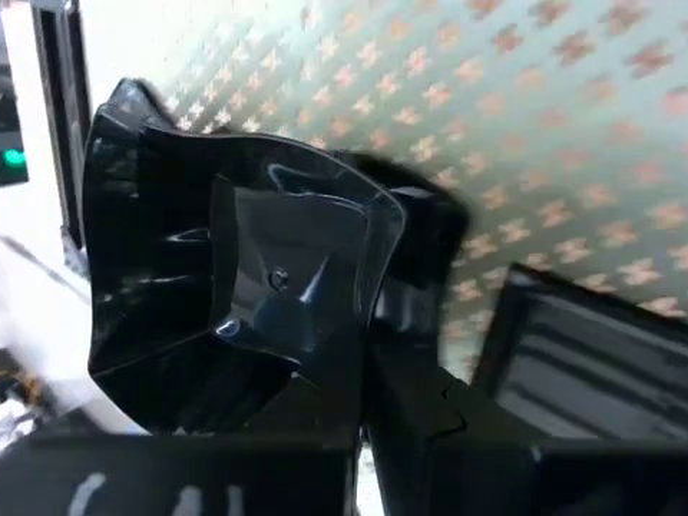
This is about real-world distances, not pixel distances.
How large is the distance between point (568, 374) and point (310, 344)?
0.087m

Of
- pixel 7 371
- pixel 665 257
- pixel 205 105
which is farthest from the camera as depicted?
pixel 7 371

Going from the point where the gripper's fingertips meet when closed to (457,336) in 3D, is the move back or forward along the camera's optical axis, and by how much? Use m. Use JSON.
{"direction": "forward", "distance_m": 0.041}

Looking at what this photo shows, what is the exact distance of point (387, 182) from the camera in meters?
0.148

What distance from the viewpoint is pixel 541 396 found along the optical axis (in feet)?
0.413

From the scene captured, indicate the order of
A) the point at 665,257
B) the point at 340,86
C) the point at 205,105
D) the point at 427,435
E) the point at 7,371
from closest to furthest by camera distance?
the point at 427,435 < the point at 665,257 < the point at 340,86 < the point at 205,105 < the point at 7,371

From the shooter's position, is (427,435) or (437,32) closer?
(427,435)

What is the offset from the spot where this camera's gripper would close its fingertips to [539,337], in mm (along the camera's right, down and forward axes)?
(45, 1, 12)

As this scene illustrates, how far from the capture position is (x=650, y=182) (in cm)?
10.9

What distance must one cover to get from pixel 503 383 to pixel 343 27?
11.3cm

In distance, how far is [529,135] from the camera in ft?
0.393

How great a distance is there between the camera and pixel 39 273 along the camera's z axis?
2.771 m

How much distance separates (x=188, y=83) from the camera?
0.603ft

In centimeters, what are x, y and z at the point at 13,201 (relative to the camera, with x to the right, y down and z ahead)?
(-195.1, -33.5, 264.7)

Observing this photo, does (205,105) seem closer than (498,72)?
No

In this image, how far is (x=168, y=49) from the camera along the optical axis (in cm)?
18.4

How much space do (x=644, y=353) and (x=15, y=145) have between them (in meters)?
1.730

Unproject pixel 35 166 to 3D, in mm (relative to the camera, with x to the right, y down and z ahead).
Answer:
(-408, -120, 594)

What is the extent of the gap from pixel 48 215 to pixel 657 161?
695 mm

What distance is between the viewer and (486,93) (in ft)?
0.401

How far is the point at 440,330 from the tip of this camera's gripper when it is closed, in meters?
0.051

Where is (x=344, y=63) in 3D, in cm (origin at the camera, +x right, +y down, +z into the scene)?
(0.0, -5.9, 14.2)

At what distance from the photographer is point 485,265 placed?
0.138 meters

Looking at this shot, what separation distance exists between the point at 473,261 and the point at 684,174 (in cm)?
5.4

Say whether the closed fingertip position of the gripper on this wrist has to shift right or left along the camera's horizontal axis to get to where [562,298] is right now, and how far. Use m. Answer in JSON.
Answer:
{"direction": "right", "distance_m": 0.049}

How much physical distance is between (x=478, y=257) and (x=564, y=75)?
5.2cm

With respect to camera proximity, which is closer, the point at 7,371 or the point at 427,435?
the point at 427,435
